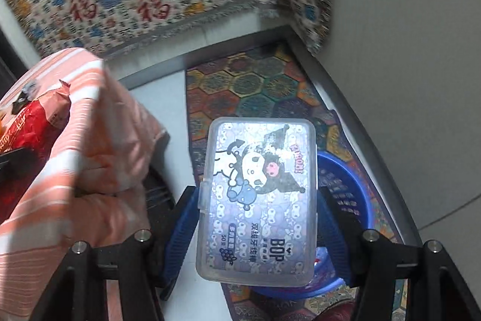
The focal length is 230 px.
(1) To grasp the cartoon label seen at column 261, row 169, what opening width is needed (cm)? No need to be exact. Format: JSON
Solution: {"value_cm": 4}
(2) how far is the pink striped cloth seen at column 101, row 154 from the cartoon label seen at column 261, row 169 in real life
Give it in cm. No need to be exact. Format: JSON
Solution: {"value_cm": 32}
(3) Depth reading at the pink striped cloth seen at column 101, row 154 (cm)? No need to be exact. Format: JSON
Solution: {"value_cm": 31}
